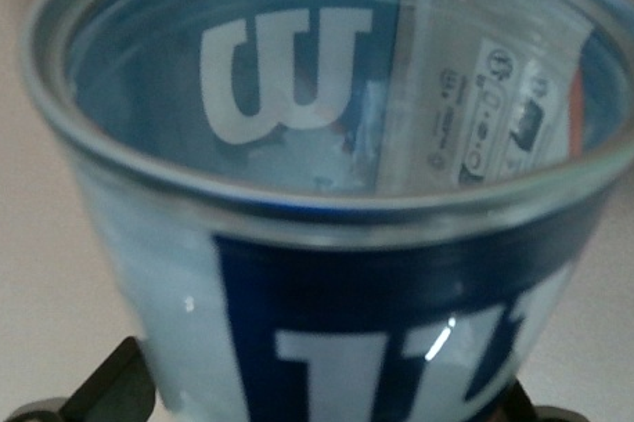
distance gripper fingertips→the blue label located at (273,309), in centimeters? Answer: Approximately 9.3 cm.
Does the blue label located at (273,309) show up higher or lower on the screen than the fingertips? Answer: Higher.
